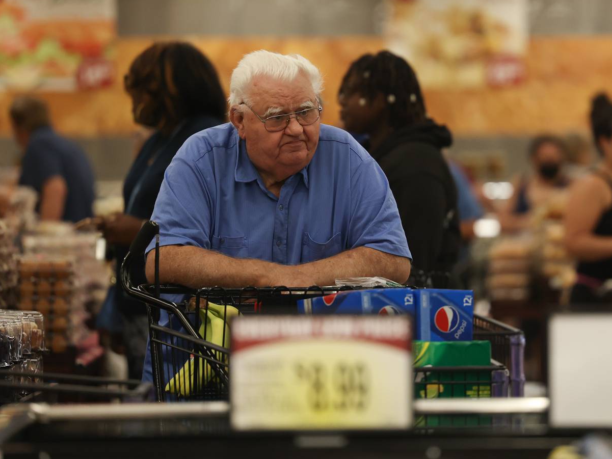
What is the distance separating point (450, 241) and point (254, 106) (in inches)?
98.2

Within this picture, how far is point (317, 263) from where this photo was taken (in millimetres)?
4961

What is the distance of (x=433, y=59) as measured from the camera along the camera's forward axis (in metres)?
18.6

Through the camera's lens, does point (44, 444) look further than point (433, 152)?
No

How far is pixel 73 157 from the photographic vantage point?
13.1 meters

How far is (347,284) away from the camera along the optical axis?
465 centimetres

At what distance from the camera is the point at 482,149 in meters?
19.2

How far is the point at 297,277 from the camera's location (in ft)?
15.8

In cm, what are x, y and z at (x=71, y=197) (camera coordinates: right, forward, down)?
(-163, 1320, -22)

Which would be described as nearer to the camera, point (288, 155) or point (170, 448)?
point (170, 448)

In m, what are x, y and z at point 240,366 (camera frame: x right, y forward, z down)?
(-0.08, 2.42, 0.17)

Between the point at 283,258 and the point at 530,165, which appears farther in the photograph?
the point at 530,165

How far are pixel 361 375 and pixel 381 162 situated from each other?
4.65 metres

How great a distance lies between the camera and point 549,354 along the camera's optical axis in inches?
97.7

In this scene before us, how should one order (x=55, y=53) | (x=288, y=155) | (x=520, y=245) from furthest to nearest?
(x=55, y=53) → (x=520, y=245) → (x=288, y=155)

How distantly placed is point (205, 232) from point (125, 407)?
265 cm

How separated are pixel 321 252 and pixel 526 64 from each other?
46.2 ft

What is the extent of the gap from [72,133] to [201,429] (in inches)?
648

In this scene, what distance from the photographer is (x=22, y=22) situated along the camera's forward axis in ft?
59.8

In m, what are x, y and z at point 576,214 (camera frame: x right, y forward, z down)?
(1.55, 10.88, -0.09)

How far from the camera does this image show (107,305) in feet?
26.2

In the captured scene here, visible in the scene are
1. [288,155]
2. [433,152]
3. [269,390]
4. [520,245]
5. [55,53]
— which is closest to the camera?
[269,390]

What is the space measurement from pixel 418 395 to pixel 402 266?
1532 millimetres
